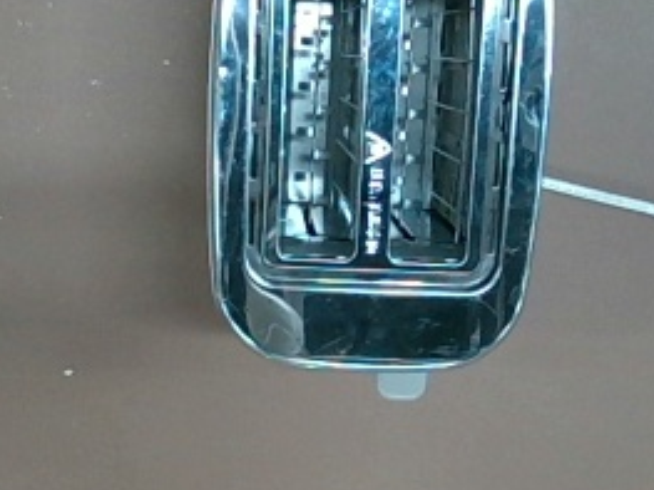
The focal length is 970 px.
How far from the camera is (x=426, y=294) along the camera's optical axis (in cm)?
46.1

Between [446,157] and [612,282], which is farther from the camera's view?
[612,282]

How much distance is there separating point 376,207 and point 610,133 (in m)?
0.244

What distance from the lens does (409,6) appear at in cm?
44.6

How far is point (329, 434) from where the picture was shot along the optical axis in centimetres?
66.3

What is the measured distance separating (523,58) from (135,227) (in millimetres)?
292

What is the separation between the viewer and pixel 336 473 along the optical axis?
669 millimetres

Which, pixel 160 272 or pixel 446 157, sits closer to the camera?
pixel 446 157

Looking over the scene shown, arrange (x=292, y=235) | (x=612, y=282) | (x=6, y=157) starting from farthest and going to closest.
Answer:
(x=612, y=282) → (x=6, y=157) → (x=292, y=235)

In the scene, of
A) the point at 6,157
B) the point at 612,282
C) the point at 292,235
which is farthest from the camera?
the point at 612,282

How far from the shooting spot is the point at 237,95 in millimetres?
435

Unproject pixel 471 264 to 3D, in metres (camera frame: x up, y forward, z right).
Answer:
(-0.009, 0.462, 0.067)

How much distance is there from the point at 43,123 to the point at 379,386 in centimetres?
27.6

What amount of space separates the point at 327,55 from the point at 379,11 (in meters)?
0.032

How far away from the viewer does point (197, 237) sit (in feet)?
2.063

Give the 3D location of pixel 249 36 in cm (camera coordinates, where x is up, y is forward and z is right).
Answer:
(9.4, 43.0, -3.5)

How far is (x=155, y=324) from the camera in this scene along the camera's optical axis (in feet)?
2.099

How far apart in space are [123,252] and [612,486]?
369 millimetres

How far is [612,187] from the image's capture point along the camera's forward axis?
2.096 ft

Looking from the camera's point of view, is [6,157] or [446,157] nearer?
[446,157]

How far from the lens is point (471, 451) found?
0.672 meters

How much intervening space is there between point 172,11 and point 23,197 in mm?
156

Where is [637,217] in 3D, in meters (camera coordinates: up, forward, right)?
(0.018, 0.644, 0.200)
